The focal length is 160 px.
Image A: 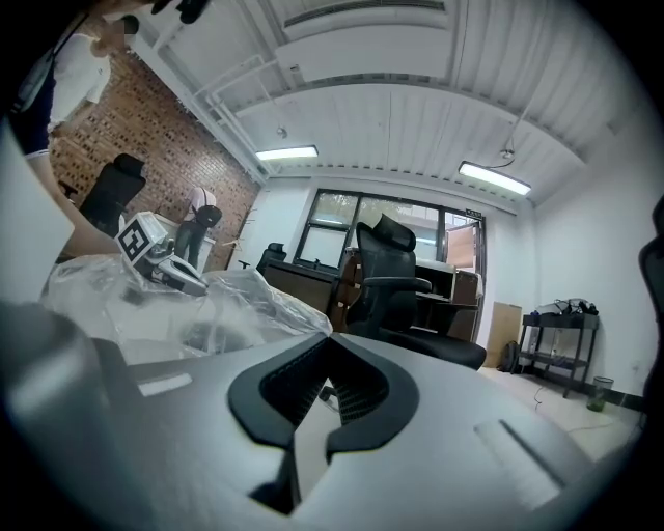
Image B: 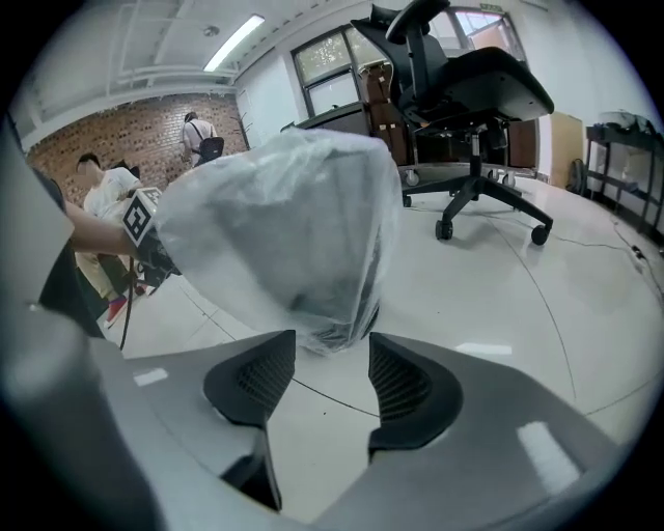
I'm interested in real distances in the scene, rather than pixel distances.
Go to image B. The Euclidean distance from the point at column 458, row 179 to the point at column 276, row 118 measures 2.96m.
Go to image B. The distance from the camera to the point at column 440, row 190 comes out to 0.58m.
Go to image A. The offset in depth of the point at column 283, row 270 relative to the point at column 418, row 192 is -0.93m.
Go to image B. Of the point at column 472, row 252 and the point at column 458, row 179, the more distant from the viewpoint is the point at column 458, row 179.
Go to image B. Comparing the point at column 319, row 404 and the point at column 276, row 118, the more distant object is the point at column 276, row 118.
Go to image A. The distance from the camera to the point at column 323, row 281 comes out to 1.44m.
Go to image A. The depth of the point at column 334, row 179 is 2.93m.
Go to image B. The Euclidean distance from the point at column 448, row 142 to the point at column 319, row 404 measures 1.93m.
